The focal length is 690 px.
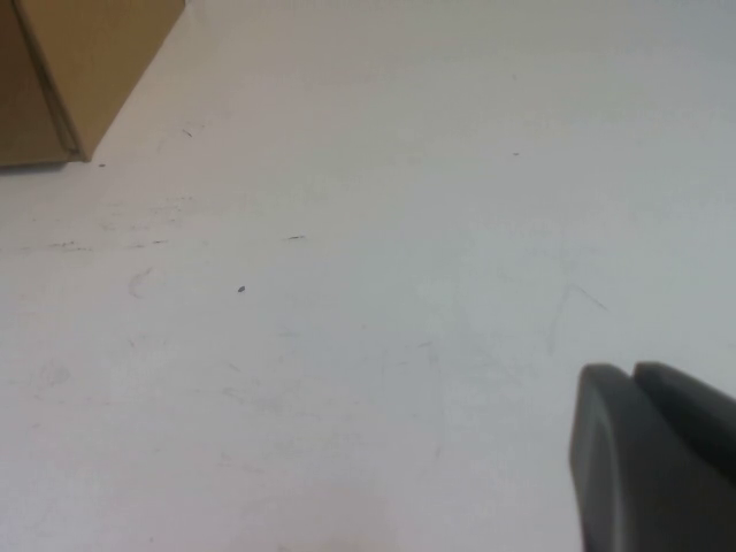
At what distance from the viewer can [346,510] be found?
0.827 ft

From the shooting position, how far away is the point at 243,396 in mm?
299

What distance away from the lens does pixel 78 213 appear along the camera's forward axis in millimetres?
427

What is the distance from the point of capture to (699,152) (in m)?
0.405

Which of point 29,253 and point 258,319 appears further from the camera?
point 29,253

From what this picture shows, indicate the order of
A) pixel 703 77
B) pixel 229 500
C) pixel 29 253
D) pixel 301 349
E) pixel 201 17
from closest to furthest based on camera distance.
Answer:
pixel 229 500
pixel 301 349
pixel 29 253
pixel 703 77
pixel 201 17

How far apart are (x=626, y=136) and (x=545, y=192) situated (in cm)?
7.9

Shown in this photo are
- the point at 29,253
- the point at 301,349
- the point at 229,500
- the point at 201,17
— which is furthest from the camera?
the point at 201,17

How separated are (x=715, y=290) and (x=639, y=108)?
0.582 feet

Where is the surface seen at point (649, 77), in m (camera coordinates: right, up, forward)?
(0.200, 0.142, 0.482)

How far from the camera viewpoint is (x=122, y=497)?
26.7cm

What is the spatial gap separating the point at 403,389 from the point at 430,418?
1.9cm

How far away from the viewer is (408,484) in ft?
0.844

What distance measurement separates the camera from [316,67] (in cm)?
55.8

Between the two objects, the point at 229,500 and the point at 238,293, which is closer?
the point at 229,500

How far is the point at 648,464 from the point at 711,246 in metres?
0.316

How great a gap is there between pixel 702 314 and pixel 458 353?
0.355 ft

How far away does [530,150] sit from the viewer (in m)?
0.427

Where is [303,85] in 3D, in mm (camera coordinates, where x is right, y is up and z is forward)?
(-43, 152, 534)

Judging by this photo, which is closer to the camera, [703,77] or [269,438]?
[269,438]

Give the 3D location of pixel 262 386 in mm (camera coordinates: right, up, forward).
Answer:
(-42, -45, 302)

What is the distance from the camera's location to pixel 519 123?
45.4 centimetres

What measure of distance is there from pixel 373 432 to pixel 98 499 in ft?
0.354
